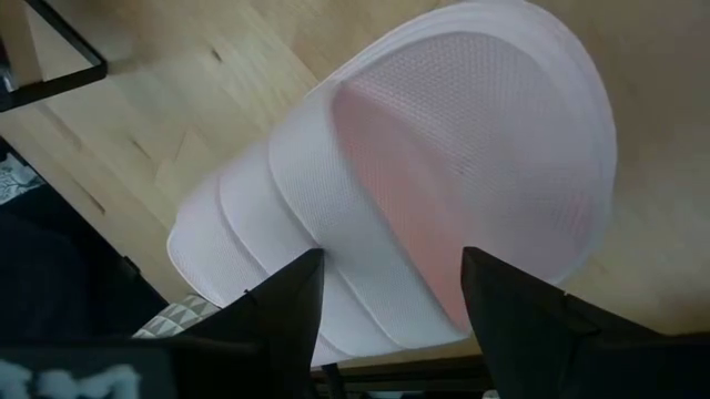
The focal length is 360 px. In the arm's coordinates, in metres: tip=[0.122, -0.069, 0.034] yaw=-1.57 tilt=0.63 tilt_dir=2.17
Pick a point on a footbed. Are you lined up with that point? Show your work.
Footbed: pixel (387, 289)
Spot straight below the gripper: (394, 256)
Gap right in the picture ≈ 0.000 m
Gap up in the picture ≈ -0.015 m
Picture right, in the arm's axes = (cos(yaw), sin(yaw)) = (cos(-1.57), sin(-1.57)) = (0.001, -1.000)
Picture up, in the arm's axes = (-sin(yaw), cos(yaw)) = (1.000, 0.001)
Move = gap right × picture right + gap up × picture up = 0.000 × (0.001, -1.000) + (-0.015) × (1.000, 0.001) = (-0.015, 0.000) m
Goal = tip + move = (0.122, -0.069) + (-0.015, 0.000) = (0.107, -0.069) m
Length of the move = √((-0.015)² + 0.000²) = 0.015 m
Lined up (within 0.02 m)? 0.015 < 0.02, so yes
